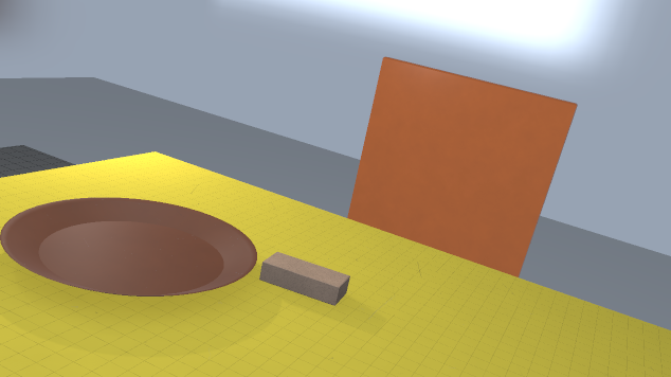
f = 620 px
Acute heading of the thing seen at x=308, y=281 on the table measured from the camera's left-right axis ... 20°
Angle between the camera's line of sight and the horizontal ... 16°
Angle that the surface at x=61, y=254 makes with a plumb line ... 90°
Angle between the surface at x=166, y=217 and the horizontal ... 28°
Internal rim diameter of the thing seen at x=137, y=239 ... 27 cm
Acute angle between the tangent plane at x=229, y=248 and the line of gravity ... 63°
